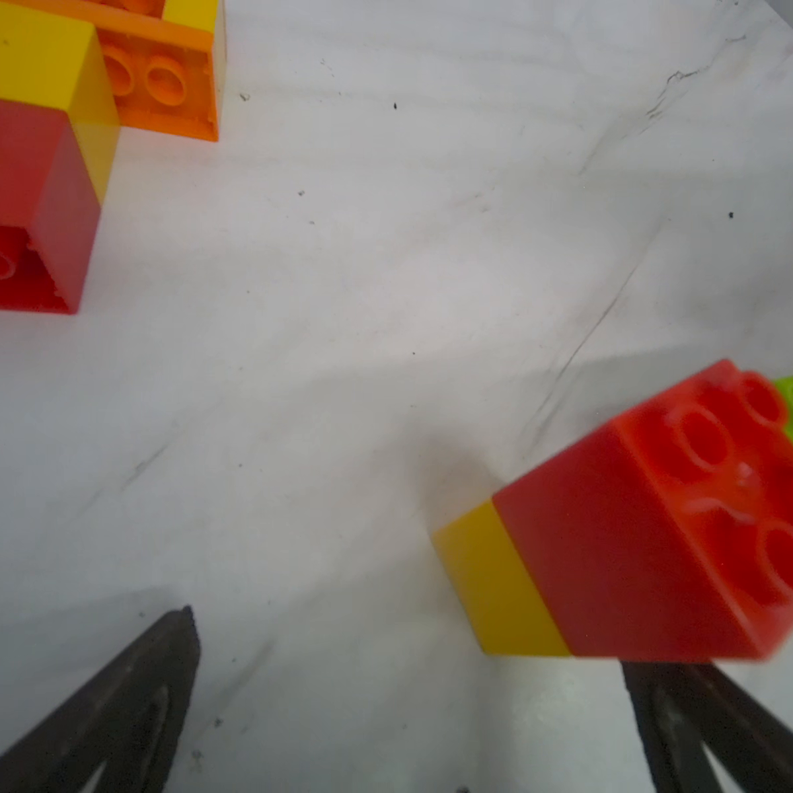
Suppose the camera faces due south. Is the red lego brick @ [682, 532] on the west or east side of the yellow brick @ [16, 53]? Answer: west
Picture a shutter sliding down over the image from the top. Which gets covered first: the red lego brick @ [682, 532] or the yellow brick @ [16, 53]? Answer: the yellow brick
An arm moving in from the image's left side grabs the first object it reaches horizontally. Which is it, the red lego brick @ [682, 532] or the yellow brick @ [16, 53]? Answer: the yellow brick
